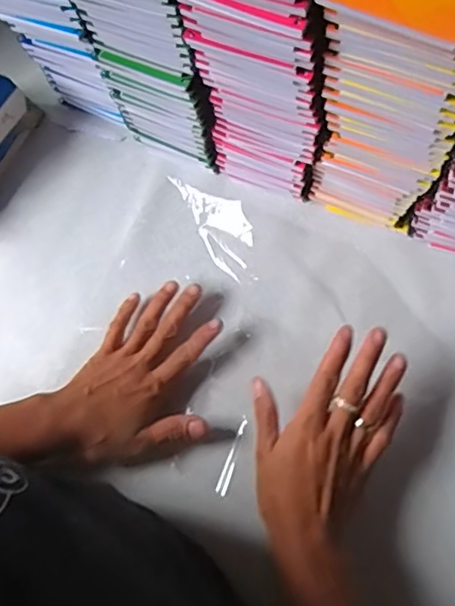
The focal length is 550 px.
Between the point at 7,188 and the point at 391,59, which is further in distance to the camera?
the point at 7,188

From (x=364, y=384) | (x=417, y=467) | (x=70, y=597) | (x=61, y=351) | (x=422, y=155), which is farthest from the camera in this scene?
(x=61, y=351)

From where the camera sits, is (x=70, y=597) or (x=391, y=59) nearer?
(x=70, y=597)

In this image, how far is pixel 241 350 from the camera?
521 millimetres

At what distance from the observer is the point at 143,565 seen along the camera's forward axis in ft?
1.060

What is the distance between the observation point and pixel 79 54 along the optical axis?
0.458m

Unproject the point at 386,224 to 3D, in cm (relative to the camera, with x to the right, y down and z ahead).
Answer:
(15.4, -7.8, 52.7)

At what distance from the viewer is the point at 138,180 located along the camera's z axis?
55.9cm

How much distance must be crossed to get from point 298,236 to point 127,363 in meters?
0.194

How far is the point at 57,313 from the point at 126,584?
0.293m

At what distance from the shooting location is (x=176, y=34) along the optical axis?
36.5 cm

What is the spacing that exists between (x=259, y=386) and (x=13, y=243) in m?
0.283

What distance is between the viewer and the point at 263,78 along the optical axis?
370 mm

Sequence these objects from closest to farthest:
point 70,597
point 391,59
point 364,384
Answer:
point 70,597 → point 391,59 → point 364,384

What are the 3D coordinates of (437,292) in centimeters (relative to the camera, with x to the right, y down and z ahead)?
(19.4, -1.3, 51.7)

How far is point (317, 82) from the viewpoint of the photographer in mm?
354

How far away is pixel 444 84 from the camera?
1.032ft

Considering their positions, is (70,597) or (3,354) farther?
(3,354)

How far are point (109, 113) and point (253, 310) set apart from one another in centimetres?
25.3

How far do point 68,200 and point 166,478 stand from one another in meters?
0.277

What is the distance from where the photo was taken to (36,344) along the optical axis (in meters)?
0.539

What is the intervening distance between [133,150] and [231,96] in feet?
0.607

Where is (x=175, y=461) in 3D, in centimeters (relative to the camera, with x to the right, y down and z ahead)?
(-4.2, 12.4, 50.6)
